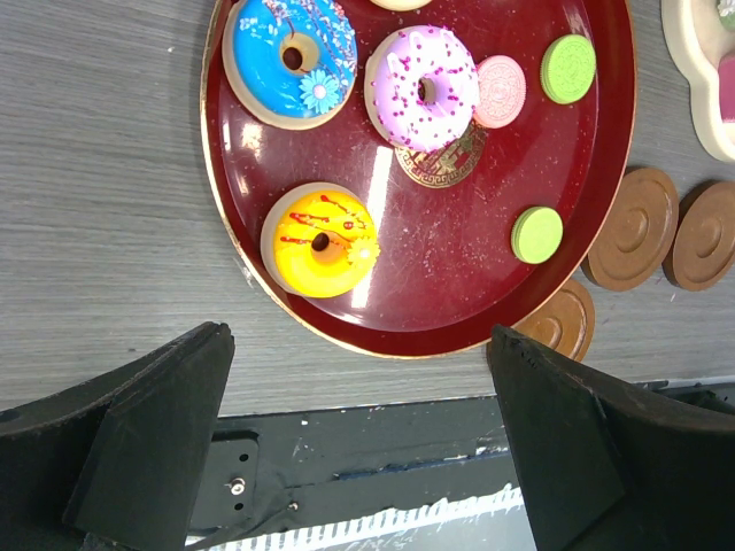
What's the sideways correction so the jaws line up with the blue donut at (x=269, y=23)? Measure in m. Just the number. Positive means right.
-0.042
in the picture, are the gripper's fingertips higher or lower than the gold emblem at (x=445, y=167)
lower
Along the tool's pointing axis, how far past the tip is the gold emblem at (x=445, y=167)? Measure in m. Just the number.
0.169
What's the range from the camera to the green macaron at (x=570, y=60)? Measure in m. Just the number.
0.309
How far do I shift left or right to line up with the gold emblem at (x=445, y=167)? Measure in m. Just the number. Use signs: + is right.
+0.056
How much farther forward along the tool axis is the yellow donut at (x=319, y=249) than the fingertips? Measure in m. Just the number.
0.105
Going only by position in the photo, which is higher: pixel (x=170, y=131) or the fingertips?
pixel (x=170, y=131)
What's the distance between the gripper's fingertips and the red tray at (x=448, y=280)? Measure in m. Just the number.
0.193
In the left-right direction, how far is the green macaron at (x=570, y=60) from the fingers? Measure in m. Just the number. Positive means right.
+0.145
